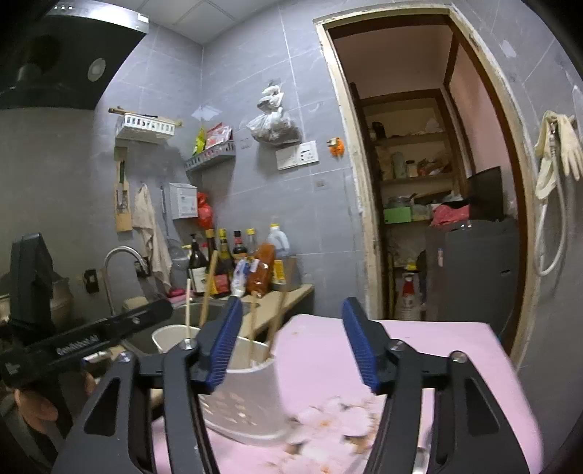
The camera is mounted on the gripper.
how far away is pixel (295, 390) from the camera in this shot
28.7 centimeters
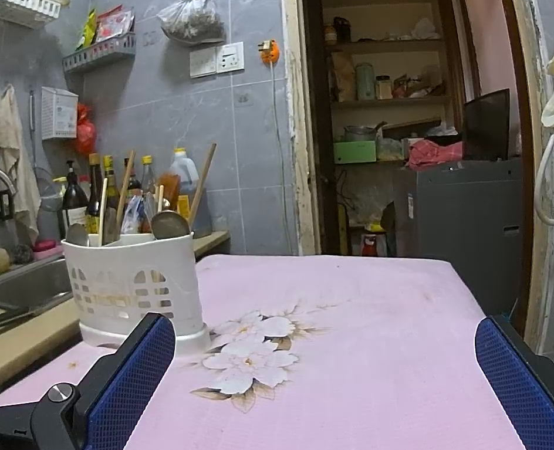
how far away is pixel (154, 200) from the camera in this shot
95.7 centimeters
